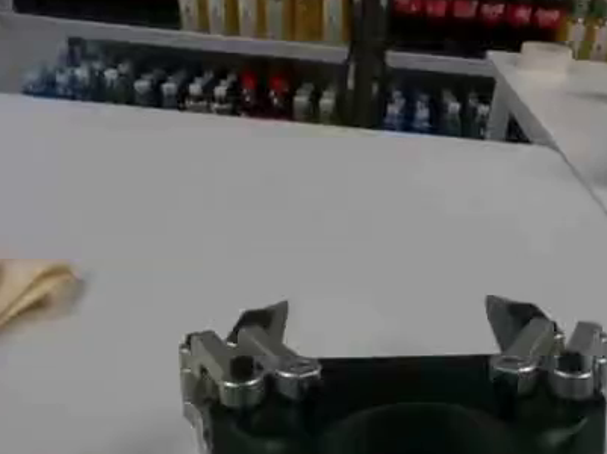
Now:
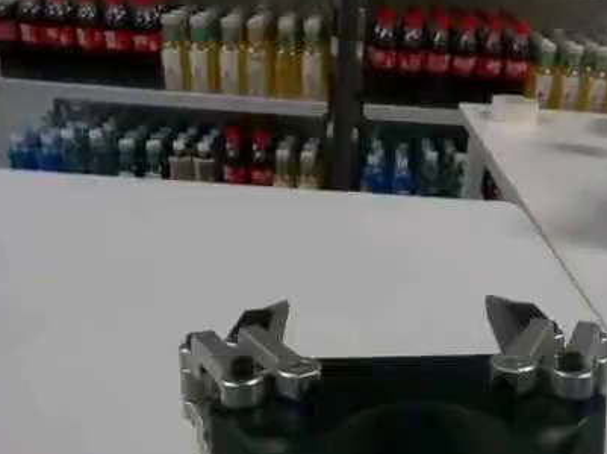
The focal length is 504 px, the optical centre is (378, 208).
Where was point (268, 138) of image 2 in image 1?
[286, 84]
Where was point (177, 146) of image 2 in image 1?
[194, 90]
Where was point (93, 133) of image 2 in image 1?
[108, 74]
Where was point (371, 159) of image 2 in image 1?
[391, 109]
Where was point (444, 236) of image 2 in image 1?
[477, 177]
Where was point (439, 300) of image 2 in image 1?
[476, 238]
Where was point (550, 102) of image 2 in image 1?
[581, 53]
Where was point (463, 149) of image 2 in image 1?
[488, 100]
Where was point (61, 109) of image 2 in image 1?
[75, 49]
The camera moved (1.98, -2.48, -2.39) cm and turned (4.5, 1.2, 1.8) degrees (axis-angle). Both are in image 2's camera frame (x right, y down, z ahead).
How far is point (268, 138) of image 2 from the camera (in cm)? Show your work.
Same point in image 1: (286, 84)
Lens distortion: small
With the camera's turn undone = (286, 84) rotated by (-4.5, -1.2, -1.8) degrees = (273, 128)
Parallax in y = 128 - 138 = -10 px
Pixels from centre = 128 - 208 = -80 px
Depth = (focal length * move down - pixels from centre * move ahead) / parallax = (504 * (-2.48) - (-80) * (-2.39)) / (-10) = (-1249.92 - 191.2) / (-10) = -1441.12 / (-10) = 144.1 cm
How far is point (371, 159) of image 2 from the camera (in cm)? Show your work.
Same point in image 1: (391, 109)
Lens distortion: small
With the camera's turn undone = (391, 109) rotated by (-4.5, -1.2, -1.8) degrees = (378, 149)
Parallax in y = 149 - 159 = -10 px
Pixels from centre = 149 - 208 = -59 px
Depth = (focal length * move down - pixels from centre * move ahead) / parallax = (504 * (-2.48) - (-59) * (-2.39)) / (-10) = (-1249.92 - 141.01) / (-10) = -1390.93 / (-10) = 139.1 cm
